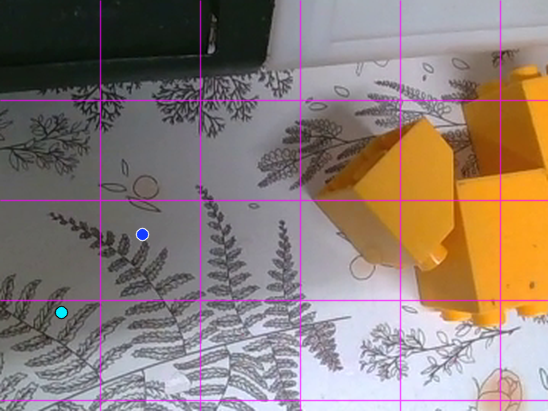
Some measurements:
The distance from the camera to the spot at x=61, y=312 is 16.7cm.
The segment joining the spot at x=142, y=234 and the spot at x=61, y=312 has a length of 3.1cm.
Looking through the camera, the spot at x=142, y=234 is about 17.5cm away.
